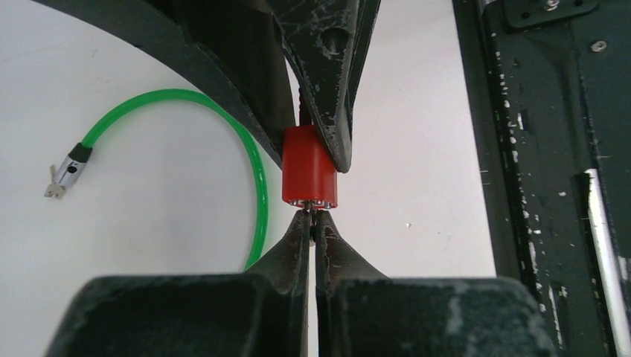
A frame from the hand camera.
| the spot at pixel (518,245) camera distance | 28 centimeters |
| the spot at pixel (335,61) distance to camera | 9 centimeters |
| the spot at pixel (74,259) camera depth | 41 centimeters |
| the spot at pixel (464,215) depth | 30 centimeters |
| depth of the spot at pixel (450,160) | 30 centimeters |
| the spot at pixel (539,178) observed depth | 28 centimeters |
| the spot at pixel (558,22) depth (from camera) | 28 centimeters |
